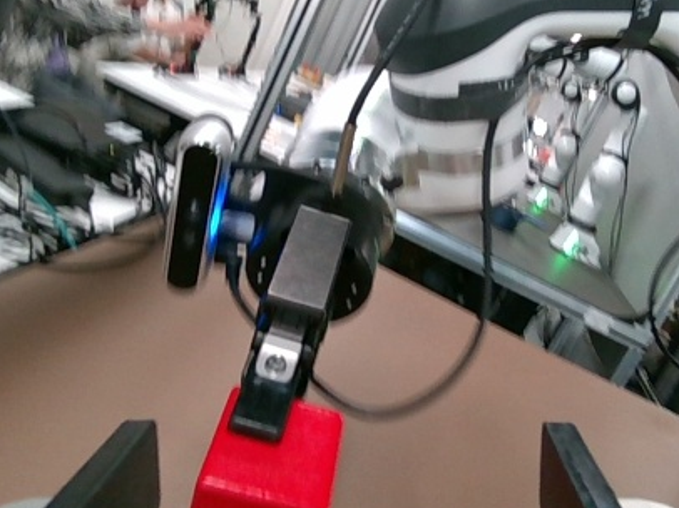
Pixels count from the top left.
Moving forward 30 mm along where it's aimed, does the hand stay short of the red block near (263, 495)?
no
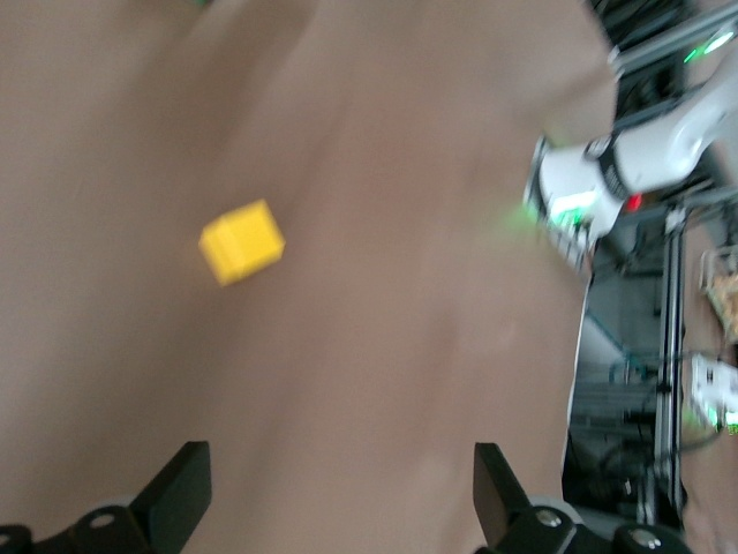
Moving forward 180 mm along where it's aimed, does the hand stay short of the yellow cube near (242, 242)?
yes
